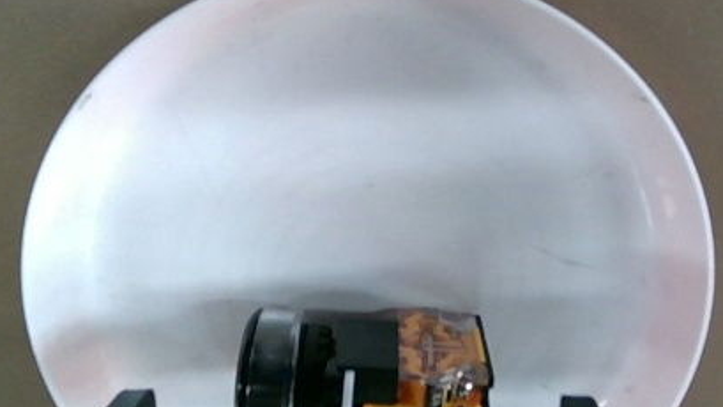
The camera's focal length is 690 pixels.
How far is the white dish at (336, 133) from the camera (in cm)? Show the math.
Actual size ≈ 18.2 cm
Opposite edges: (23, 268), (713, 268)
Size in the image = 713 − 23 = 690 px
Depth = focal length × actual size ÷ size in the image = 690 × 18.2 ÷ 690 = 18.2 cm
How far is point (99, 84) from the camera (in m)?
0.16
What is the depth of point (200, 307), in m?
0.20
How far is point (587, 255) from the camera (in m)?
0.20
